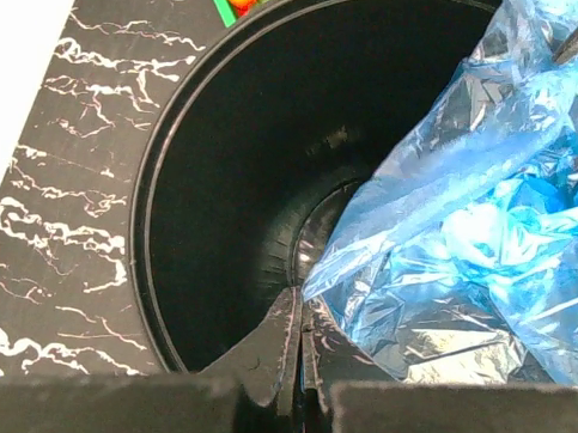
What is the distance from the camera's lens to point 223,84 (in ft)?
0.808

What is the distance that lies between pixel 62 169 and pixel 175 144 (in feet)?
1.235

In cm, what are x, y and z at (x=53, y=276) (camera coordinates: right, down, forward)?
(-26.6, 6.9, 53.2)

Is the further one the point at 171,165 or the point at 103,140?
the point at 103,140

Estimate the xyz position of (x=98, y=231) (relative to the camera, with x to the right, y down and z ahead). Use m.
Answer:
(-0.213, 0.017, 0.531)

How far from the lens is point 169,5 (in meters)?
0.566

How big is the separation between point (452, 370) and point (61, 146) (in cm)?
52.1

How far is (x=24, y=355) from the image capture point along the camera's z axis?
522 mm

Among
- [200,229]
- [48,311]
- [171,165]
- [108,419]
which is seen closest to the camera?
[108,419]

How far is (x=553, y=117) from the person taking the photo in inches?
7.06

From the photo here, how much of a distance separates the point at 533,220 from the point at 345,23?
0.136 metres

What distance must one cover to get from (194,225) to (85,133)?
35.7cm

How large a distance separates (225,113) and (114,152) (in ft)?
1.078

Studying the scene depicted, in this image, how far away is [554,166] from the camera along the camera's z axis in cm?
19.7

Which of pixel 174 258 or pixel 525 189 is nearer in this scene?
pixel 525 189

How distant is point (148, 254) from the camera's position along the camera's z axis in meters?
0.229

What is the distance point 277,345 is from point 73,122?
1.799 ft

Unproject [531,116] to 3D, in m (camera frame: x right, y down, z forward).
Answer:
(0.095, -0.039, 0.180)

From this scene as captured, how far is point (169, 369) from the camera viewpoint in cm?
20.7

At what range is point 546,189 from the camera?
197mm

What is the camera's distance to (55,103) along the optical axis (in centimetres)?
57.3

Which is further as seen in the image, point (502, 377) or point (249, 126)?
point (249, 126)

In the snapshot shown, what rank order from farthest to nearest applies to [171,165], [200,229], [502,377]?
[200,229]
[171,165]
[502,377]
